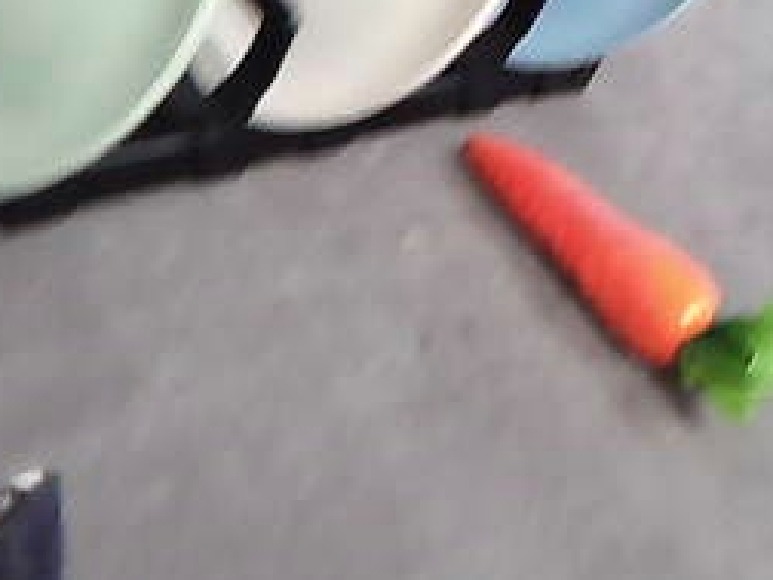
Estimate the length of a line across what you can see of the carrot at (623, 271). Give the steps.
Physical size ≈ 4.2 cm
Edge pixels: (596, 314), (649, 232)
Size in the image = √((649 − 596)² + (314 − 232)²) = 98 px
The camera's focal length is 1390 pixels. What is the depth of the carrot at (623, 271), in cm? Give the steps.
Depth = focal length × physical size / size in the image = 1390 × 4.2 / 98 = 59.6 cm
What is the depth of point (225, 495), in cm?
45.6
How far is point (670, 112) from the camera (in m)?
0.734
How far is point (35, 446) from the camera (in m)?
0.440
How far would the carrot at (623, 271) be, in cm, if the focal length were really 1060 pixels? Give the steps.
Depth = focal length × physical size / size in the image = 1060 × 4.2 / 98 = 45.4 cm
